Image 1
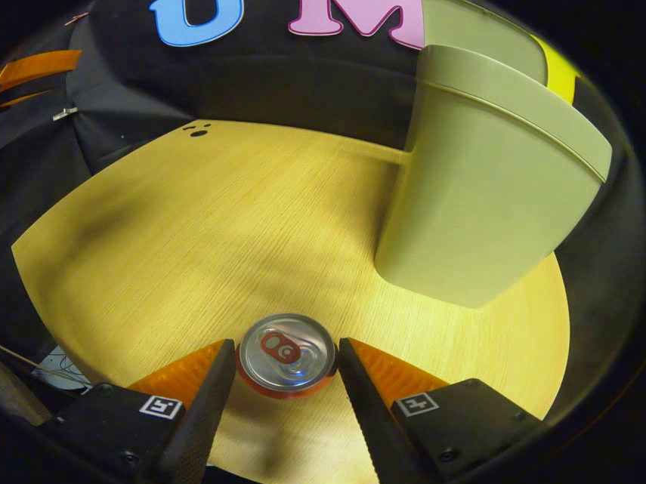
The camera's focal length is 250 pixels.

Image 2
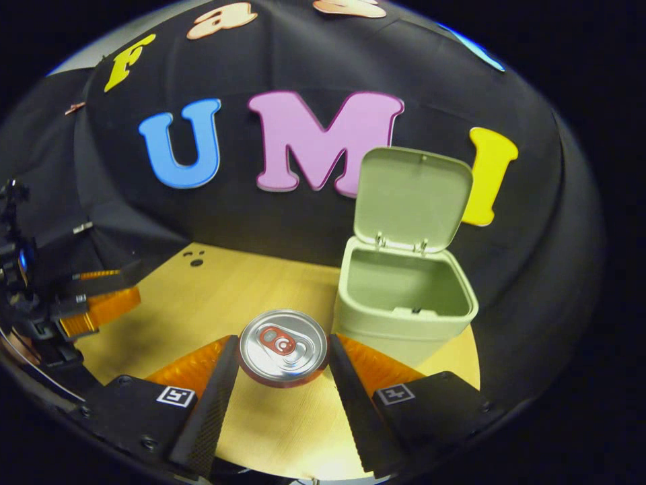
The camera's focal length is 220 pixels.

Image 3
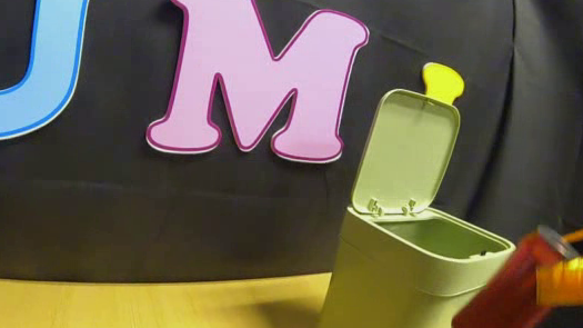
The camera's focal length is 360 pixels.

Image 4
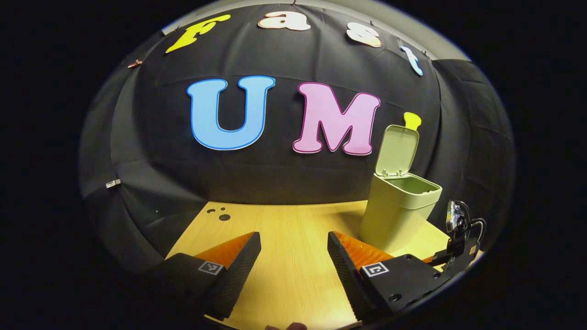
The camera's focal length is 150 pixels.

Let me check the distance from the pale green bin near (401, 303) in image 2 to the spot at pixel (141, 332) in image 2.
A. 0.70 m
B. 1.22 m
A
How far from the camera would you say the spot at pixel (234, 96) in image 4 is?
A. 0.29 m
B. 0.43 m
B
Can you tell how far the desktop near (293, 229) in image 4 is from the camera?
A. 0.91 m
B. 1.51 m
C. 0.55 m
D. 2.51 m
C
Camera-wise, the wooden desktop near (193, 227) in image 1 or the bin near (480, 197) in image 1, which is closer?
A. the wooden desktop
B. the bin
B
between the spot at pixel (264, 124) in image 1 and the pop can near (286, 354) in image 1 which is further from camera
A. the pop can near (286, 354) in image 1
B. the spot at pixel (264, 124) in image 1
B
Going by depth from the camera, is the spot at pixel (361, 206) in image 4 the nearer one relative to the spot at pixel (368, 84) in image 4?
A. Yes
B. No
B
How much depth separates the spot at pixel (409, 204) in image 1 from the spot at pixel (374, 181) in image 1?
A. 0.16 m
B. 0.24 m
B
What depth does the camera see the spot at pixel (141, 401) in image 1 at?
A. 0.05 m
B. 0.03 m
A
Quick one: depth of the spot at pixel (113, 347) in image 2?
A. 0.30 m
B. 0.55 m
A
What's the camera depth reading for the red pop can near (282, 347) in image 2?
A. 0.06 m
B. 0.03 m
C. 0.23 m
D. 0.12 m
D
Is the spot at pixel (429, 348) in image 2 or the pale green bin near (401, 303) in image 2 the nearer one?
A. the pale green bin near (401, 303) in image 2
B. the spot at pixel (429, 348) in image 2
B
